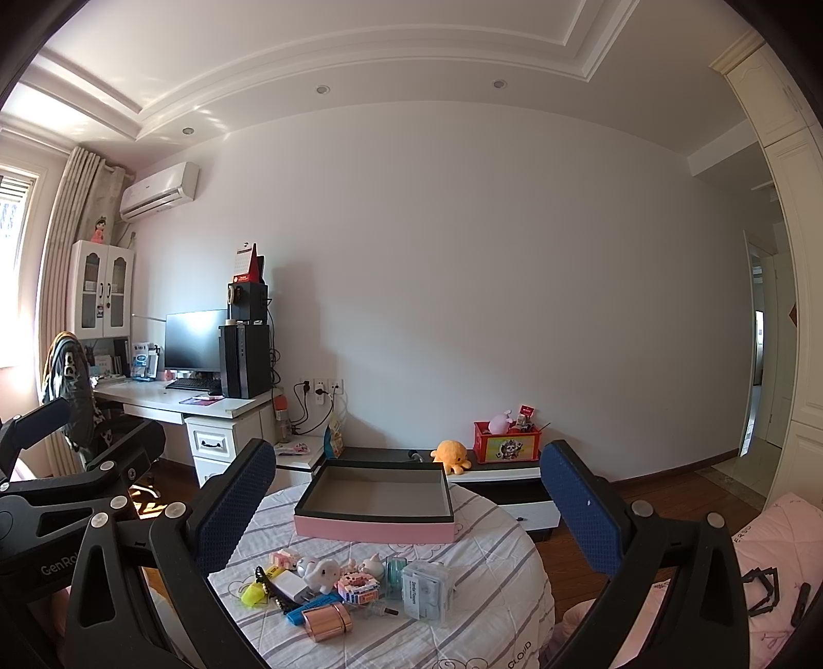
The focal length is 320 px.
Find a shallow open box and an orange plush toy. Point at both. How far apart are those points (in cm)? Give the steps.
Shallow open box: at (375, 506), depth ≈ 60.3 cm
Orange plush toy: at (451, 455), depth ≈ 142.9 cm
Gap in the image plane ≈ 32.4 cm
Depth gap = 142.9 - 60.3 = 82.6 cm
Distance = √(gap in the image plane² + depth gap²) = √(32.4² + 82.6²) = 88.7 cm
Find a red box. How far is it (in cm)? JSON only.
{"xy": [507, 449], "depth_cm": 149.9}
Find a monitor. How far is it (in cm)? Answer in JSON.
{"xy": [195, 340], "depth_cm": 160.3}
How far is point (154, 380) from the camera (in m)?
1.74
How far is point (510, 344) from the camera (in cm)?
168.8
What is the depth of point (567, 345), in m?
1.67
